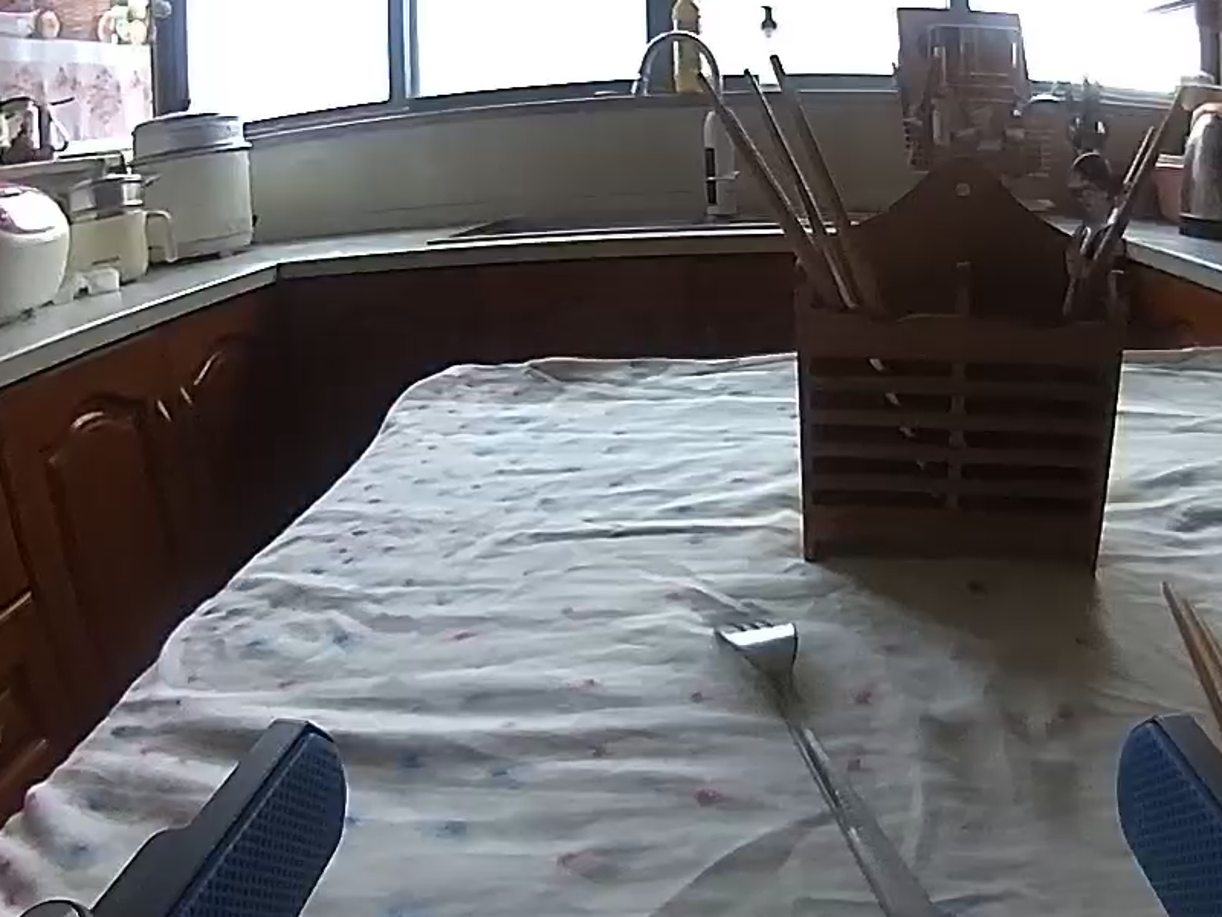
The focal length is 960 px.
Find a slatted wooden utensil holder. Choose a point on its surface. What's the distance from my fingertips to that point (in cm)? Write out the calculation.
Where the fingertips would meet: pixel (724, 697), depth ≈ 13.1 cm
Slatted wooden utensil holder: pixel (960, 424), depth ≈ 47.1 cm
Forward = object depth − fingertip depth = 47.1 − 13.1 = 34.0 cm
Right of the fingertips ≈ 11.8 cm
Down from the fingertips ≈ -4.7 cm
Distance = √(forward² + right² + down²) = √(34.0² + 11.8² + (-4.7)²) = 36.3 cm
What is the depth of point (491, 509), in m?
0.57
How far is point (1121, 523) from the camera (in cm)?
53.7
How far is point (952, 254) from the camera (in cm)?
50.5
